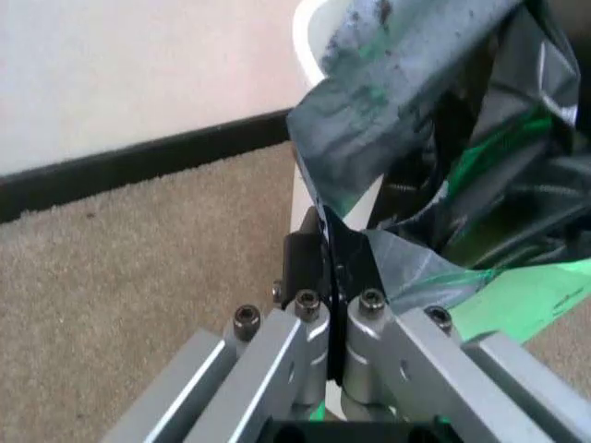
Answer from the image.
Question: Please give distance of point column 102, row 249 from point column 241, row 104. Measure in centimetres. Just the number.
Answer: 26.8

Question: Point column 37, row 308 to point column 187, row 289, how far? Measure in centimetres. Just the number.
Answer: 17.0

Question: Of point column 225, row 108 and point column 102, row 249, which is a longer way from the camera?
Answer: point column 225, row 108

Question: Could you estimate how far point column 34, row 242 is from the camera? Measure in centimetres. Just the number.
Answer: 39.4

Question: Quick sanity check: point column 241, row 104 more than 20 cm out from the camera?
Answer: yes

